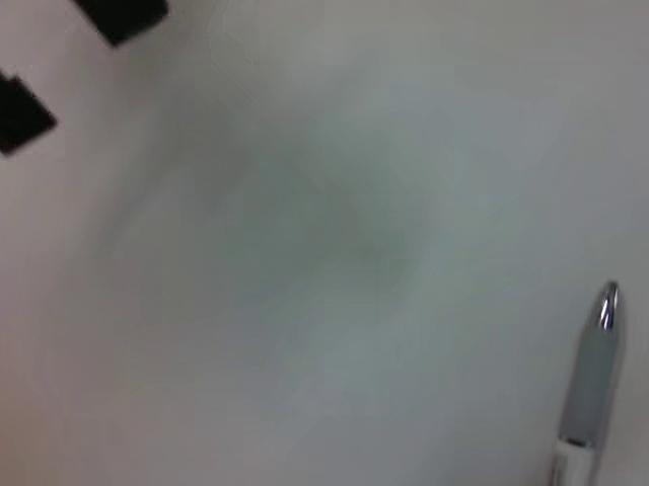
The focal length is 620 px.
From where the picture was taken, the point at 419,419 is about 23 cm away.
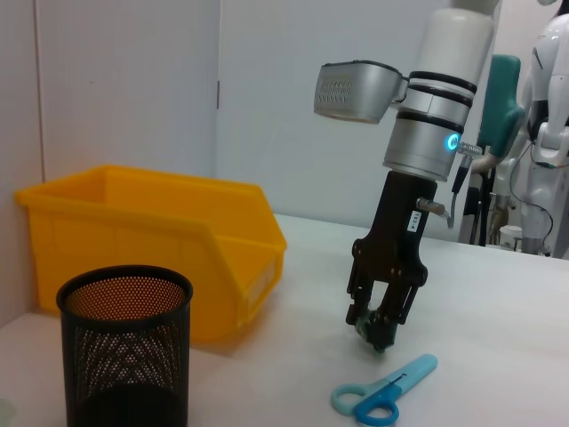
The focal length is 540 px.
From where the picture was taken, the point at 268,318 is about 54 cm away.
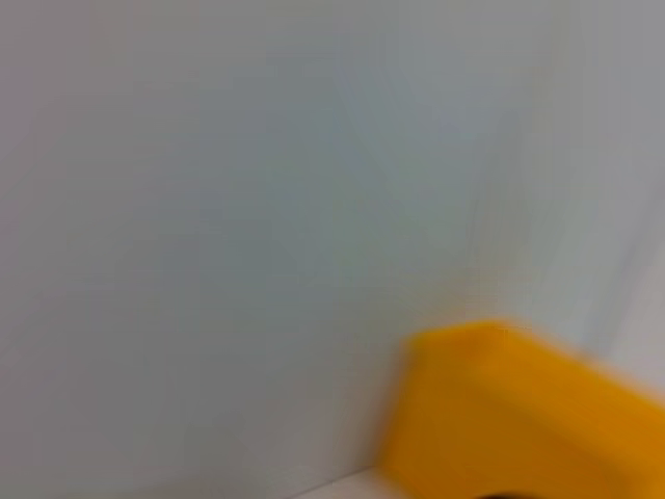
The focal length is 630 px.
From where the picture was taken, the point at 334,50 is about 31 cm away.
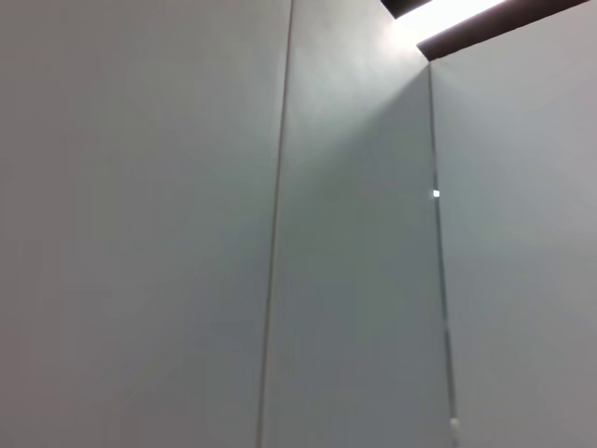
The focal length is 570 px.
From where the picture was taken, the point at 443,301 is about 85 cm away.
